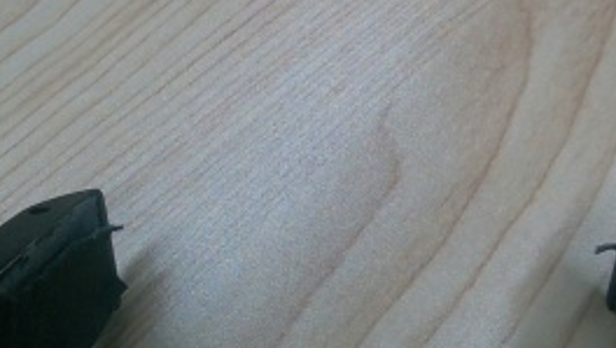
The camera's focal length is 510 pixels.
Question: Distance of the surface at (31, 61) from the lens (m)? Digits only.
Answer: 0.122

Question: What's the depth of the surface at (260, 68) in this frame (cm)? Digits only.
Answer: 11.9

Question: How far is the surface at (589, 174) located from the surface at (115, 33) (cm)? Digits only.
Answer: 11.2

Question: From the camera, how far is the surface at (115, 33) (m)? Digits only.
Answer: 0.125

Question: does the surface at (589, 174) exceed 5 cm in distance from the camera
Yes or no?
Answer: Yes.

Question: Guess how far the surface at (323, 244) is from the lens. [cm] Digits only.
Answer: 9.9

